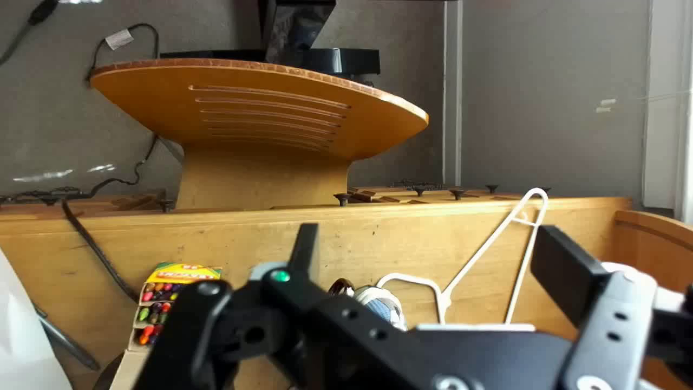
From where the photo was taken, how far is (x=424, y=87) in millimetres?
1438

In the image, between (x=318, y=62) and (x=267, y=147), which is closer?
(x=267, y=147)

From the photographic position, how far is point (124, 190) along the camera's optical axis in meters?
1.160

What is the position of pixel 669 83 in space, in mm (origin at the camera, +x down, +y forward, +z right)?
(-191, 672, 542)

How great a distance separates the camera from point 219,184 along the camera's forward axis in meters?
0.843

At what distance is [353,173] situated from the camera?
137.6 cm

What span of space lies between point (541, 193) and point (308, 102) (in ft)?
1.314

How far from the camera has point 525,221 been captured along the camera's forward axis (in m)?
0.638

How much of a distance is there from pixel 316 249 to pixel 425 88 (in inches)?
54.71

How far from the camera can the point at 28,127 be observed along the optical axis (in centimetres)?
109.6

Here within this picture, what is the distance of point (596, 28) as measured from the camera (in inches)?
32.08

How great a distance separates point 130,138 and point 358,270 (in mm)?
921

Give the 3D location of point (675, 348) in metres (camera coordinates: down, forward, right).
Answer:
(0.043, 0.112, 0.092)

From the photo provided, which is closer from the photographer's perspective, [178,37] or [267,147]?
[267,147]

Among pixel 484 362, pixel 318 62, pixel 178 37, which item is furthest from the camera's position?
pixel 178 37

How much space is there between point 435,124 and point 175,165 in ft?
2.892

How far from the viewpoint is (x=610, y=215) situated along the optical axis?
2.256 ft

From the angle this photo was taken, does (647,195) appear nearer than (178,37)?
Yes

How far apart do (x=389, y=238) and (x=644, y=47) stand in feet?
1.938

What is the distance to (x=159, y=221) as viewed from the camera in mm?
501

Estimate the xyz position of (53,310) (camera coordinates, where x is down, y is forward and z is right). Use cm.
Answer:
(13.6, 47.5, -35.3)

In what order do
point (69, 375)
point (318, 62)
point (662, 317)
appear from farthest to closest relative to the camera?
point (318, 62)
point (69, 375)
point (662, 317)

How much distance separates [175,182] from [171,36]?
434 mm
